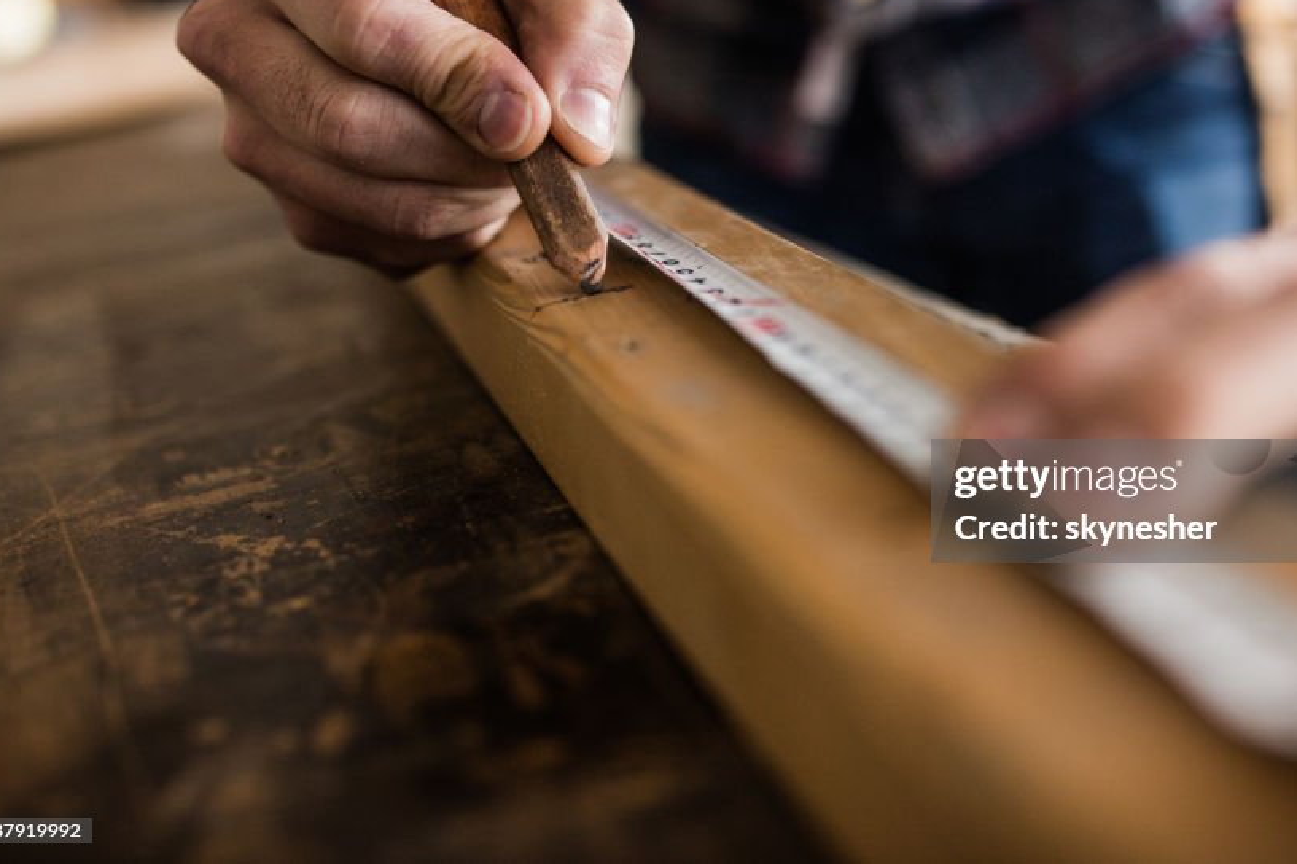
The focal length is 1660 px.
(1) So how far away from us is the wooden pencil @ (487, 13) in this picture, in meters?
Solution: 0.442 m
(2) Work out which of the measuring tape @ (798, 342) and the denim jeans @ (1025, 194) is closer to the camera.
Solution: the measuring tape
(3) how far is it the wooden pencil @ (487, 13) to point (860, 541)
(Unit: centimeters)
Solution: 21.8 cm
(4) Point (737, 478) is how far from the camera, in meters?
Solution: 0.302 m
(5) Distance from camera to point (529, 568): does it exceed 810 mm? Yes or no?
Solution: no
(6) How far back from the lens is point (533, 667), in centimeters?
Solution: 30.7 cm
